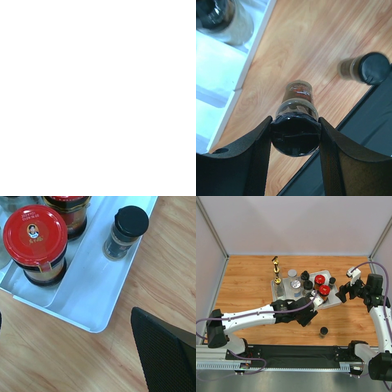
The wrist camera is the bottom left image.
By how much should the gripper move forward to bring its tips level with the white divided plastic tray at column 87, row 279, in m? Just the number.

0.156

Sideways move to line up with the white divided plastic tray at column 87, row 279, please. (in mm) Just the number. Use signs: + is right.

32

